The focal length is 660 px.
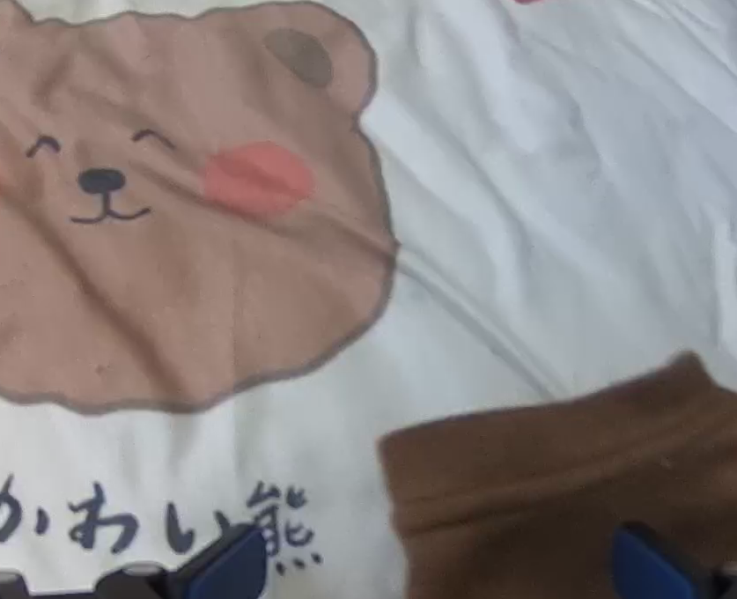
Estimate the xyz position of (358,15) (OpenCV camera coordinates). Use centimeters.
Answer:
(-0.6, -12.4, 26.4)

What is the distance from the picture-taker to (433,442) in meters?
0.154

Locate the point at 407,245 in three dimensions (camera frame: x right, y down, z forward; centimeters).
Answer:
(1.3, -1.8, 21.4)

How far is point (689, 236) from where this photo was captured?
0.244 metres

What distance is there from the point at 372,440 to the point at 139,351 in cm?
7.3

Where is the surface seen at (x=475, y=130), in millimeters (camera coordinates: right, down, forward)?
(41, -66, 246)

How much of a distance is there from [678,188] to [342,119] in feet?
0.474

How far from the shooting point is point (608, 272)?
22.6 cm

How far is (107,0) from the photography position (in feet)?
0.807

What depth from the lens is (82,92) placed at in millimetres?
220

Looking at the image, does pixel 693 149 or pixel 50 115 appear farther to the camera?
pixel 693 149

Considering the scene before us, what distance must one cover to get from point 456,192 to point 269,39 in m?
0.101

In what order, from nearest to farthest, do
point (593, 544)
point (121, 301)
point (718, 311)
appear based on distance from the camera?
point (593, 544)
point (121, 301)
point (718, 311)

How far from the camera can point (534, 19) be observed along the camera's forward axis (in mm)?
288

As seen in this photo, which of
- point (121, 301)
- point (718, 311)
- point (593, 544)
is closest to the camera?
point (593, 544)

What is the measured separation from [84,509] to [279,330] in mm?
77

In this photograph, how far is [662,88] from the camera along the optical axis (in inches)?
11.20

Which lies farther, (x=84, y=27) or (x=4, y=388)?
(x=84, y=27)

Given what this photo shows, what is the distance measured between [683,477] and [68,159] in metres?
0.219

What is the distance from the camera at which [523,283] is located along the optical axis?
0.713ft

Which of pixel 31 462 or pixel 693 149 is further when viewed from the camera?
pixel 693 149

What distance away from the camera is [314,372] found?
18.9cm

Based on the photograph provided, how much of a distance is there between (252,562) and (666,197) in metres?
0.218
